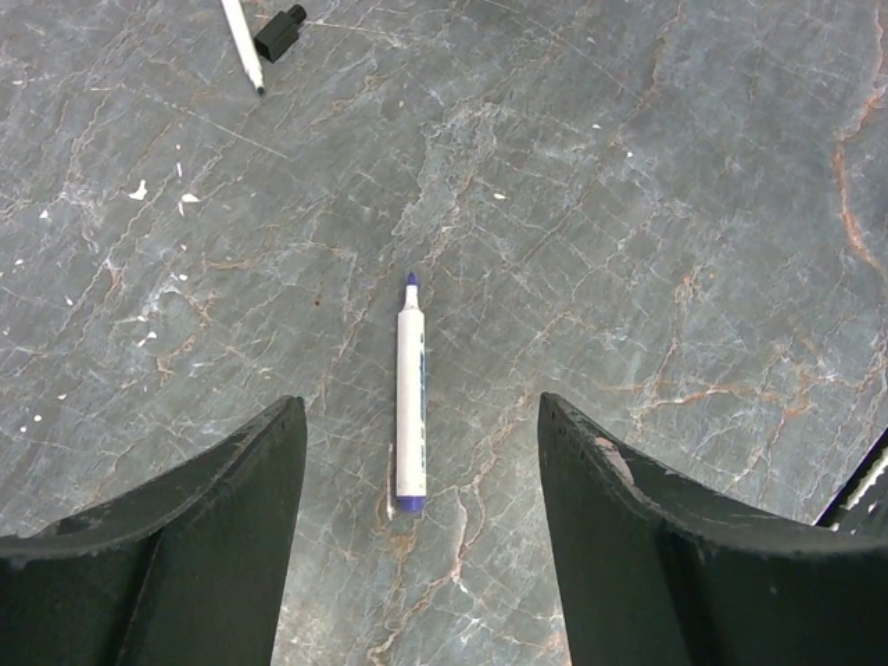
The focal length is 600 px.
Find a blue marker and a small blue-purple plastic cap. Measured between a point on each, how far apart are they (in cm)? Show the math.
Blue marker: at (412, 378), depth: about 28.3 cm
Small blue-purple plastic cap: at (408, 502), depth: about 26.6 cm
Gap across the image: about 5.4 cm
Depth gap = 28.3 - 26.6 = 1.7 cm
Total distance = sqrt(gap across the image^2 + depth gap^2) = sqrt(5.4^2 + 1.7^2) = 5.7 cm
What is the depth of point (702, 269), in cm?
31.7
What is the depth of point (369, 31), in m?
0.337
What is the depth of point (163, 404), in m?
0.275
